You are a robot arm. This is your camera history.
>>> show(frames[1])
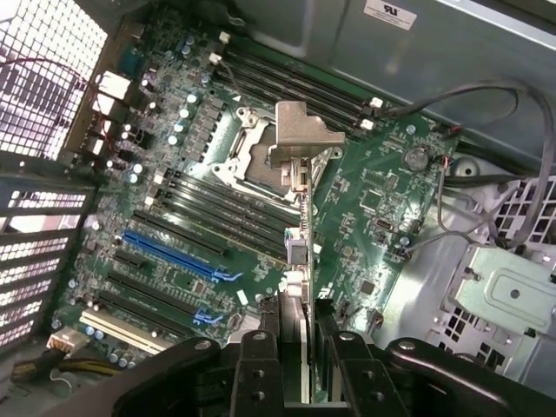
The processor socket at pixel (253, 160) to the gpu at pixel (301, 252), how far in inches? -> Approx. 6.8 in
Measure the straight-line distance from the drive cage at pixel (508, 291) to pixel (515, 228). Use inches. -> Approx. 3.1 in
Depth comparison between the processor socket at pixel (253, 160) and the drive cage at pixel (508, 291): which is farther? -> The processor socket
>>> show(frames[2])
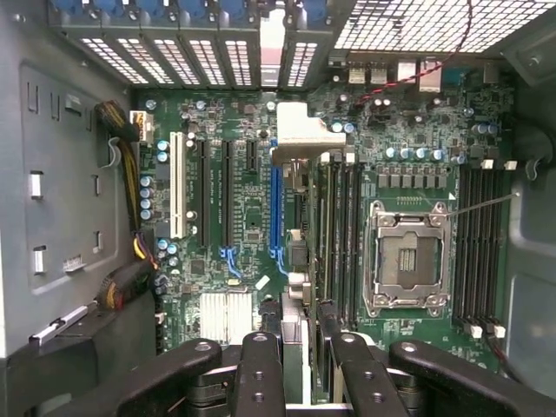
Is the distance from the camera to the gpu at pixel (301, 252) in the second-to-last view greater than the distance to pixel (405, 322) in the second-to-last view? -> No
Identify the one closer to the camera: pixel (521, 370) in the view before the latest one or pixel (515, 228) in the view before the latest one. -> Pixel (521, 370) in the view before the latest one
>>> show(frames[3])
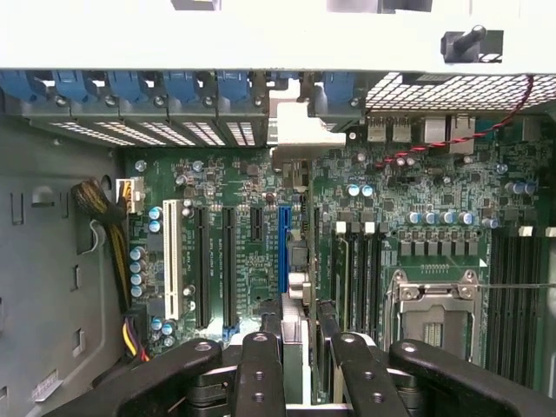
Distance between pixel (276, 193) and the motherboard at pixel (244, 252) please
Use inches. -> Approx. 2.0 in
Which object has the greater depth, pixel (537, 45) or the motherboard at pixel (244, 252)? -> The motherboard at pixel (244, 252)
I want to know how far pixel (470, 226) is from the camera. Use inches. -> Approx. 10.1 in
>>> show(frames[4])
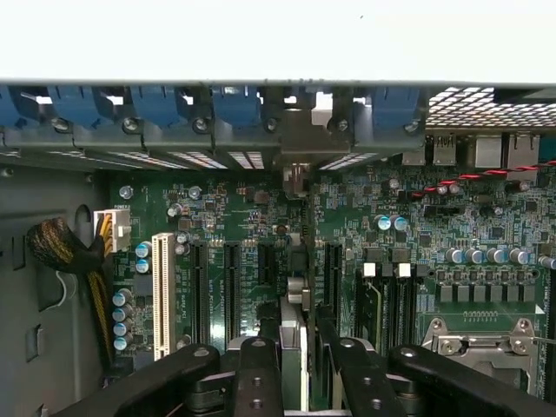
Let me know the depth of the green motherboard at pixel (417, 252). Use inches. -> Approx. 8.3 in
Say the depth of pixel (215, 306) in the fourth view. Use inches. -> Approx. 8.3 in
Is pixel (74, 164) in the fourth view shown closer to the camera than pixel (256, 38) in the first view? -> Yes
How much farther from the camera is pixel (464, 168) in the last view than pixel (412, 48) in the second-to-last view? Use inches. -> 4.0 in
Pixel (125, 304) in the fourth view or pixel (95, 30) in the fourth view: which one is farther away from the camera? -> Pixel (125, 304) in the fourth view
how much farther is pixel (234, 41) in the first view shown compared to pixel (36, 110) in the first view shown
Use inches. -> Approx. 2.7 in
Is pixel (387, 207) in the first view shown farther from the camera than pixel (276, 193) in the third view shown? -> Yes
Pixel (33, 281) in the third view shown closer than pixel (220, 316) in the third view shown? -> Yes
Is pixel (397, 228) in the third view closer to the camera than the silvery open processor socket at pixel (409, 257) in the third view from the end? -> Yes
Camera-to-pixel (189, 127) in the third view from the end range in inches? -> Approx. 11.1 in
